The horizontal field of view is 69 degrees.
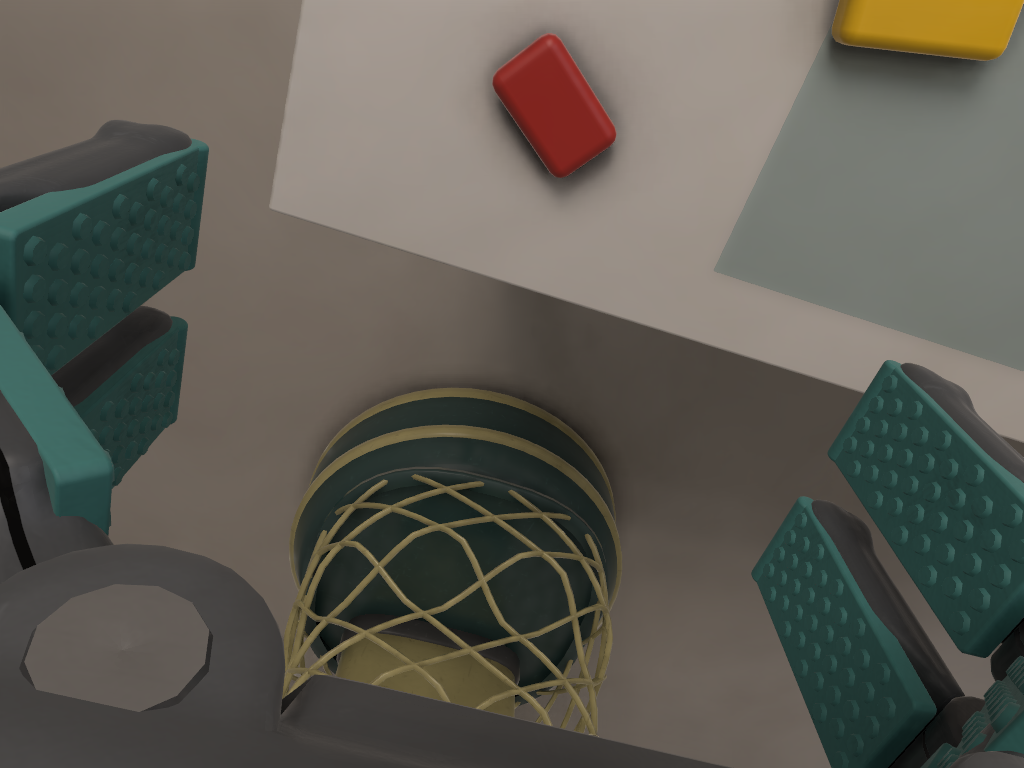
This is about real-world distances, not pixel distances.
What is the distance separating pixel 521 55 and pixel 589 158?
0.05 metres

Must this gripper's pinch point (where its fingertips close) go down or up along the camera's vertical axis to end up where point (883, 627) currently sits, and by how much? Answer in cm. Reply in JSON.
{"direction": "down", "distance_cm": 3.6}

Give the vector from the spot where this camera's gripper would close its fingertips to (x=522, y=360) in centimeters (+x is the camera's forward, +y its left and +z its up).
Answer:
(110.7, -1.6, 4.0)

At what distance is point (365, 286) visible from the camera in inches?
46.39

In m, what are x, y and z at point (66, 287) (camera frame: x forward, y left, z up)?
(0.081, 0.049, 0.011)

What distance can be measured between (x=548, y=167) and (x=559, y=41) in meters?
0.05

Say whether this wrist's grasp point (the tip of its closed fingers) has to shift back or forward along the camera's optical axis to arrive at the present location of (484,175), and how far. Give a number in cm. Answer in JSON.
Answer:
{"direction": "forward", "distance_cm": 22.6}

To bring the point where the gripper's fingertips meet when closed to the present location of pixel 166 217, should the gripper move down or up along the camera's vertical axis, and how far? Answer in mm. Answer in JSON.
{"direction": "up", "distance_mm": 24}

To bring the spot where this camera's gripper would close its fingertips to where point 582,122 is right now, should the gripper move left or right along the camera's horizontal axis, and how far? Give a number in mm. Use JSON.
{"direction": "right", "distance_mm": 30}

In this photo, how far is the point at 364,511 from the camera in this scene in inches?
44.07

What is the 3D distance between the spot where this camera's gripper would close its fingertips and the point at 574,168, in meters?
0.23

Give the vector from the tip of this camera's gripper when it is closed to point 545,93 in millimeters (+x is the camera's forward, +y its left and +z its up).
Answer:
(190, -13, 126)

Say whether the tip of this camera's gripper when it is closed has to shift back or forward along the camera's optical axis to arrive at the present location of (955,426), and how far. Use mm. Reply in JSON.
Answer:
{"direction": "back", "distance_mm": 23}

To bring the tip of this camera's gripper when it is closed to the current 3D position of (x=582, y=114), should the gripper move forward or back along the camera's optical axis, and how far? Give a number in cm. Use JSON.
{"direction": "forward", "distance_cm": 19.4}

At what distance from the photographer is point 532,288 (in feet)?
1.25

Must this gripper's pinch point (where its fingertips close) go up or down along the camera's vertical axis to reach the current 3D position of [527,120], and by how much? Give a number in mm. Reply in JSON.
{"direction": "up", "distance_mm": 116}

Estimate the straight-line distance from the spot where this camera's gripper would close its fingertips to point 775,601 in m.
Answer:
0.06

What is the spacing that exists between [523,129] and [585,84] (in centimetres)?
3.2

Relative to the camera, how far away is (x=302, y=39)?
1.076 feet

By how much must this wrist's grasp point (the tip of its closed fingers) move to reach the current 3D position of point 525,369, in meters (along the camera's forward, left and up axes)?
(1.115, -0.021, 0.025)
